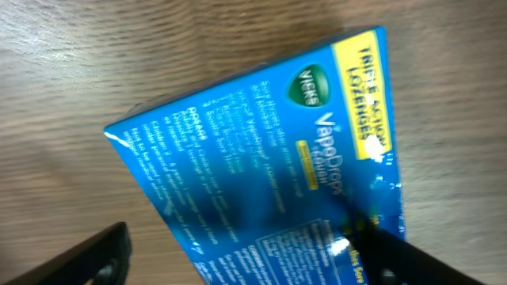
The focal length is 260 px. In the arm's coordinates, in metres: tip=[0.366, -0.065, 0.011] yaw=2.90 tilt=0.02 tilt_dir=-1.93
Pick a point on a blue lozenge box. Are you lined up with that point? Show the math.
Blue lozenge box: pixel (245, 153)
Where the gripper would land: (250, 235)
Error right in the picture ≈ -0.002 m
Error up in the picture ≈ 0.041 m
Picture right, in the arm's axes = (cos(yaw), sin(yaw)) = (cos(2.90), sin(2.90)) = (-0.971, 0.239)
Picture up, in the arm's axes = (-sin(yaw), cos(yaw)) = (-0.239, -0.971)
Move = error right × picture right + error up × picture up = -0.002 × (-0.971, 0.239) + 0.041 × (-0.239, -0.971) = (-0.008, -0.040) m
Goal = tip + move = (0.366, -0.065) + (-0.008, -0.040) = (0.358, -0.105) m
Length of the move = √((-0.008)² + (-0.040)²) = 0.041 m
Lined up (within 0.02 m)? 0.041 ≥ 0.02, so no
